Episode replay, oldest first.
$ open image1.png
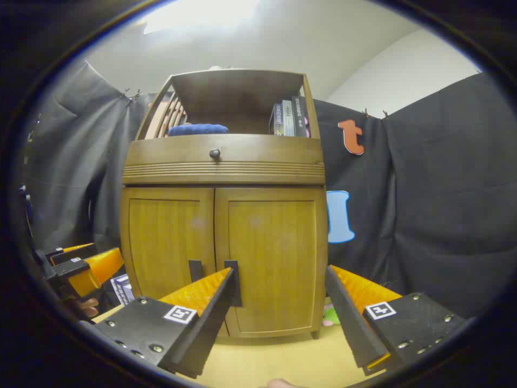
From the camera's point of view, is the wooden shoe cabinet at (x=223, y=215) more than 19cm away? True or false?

true

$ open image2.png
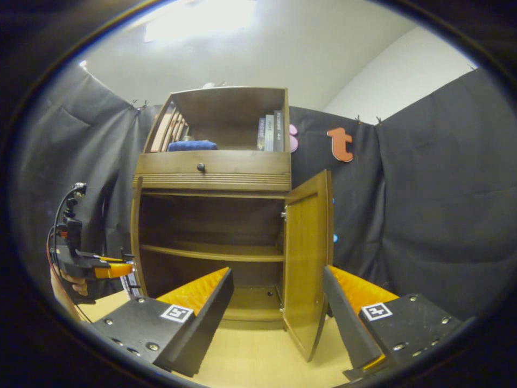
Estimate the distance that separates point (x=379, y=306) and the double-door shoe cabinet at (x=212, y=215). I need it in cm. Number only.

88.5

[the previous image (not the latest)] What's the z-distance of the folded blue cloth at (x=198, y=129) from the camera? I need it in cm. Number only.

45.2

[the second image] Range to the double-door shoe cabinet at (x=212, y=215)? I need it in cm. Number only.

88.2

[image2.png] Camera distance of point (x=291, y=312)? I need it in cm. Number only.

40.4

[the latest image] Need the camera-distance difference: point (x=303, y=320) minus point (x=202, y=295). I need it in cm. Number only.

20.9

